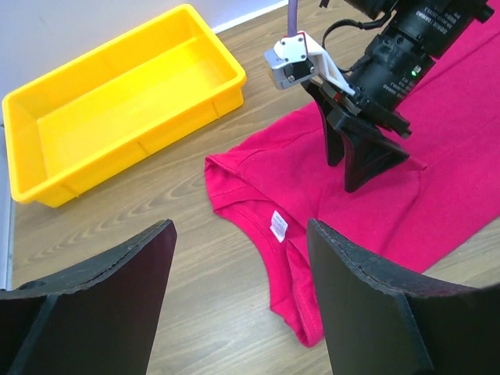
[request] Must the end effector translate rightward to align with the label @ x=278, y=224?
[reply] yes
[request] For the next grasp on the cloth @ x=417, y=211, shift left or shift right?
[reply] right
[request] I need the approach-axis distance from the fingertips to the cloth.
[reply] 0.125 meters
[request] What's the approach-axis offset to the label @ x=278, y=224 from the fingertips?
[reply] 0.116 meters
